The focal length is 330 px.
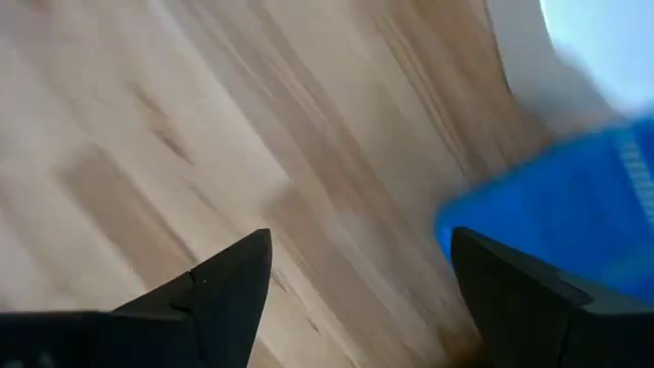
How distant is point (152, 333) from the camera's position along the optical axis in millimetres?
47

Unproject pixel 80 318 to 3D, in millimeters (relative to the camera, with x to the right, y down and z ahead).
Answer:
(-27, 14, 35)

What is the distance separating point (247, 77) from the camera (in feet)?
0.721

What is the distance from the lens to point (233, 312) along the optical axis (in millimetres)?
74

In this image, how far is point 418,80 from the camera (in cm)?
22.0

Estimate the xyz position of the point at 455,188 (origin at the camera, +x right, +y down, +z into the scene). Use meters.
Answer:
(0.084, 0.004, 0.229)

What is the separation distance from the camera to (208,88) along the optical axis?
221 mm

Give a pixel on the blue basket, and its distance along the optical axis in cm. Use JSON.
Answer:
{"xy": [551, 225], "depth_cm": 23.3}

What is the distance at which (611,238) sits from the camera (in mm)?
234

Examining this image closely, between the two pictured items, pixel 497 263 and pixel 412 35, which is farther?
pixel 412 35

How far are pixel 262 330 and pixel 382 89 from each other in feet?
0.630

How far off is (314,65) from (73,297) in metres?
0.240

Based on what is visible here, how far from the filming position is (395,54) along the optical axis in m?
0.218

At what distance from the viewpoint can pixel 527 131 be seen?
0.224m

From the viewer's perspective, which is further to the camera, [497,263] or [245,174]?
[245,174]

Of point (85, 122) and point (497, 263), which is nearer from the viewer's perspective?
point (497, 263)

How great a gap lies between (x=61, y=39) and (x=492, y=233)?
32.0 cm

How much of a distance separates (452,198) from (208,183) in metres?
0.169
